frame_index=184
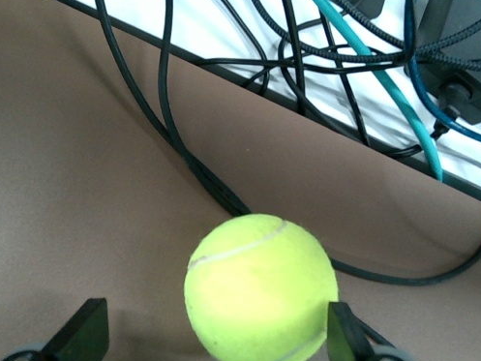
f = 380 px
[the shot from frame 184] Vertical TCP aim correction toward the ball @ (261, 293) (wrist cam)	up
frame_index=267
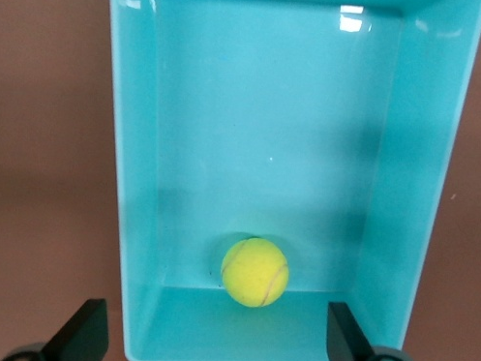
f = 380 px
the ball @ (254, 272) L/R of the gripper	right
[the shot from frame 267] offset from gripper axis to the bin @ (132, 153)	left 3in, up 2in
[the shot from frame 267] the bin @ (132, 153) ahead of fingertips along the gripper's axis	5in
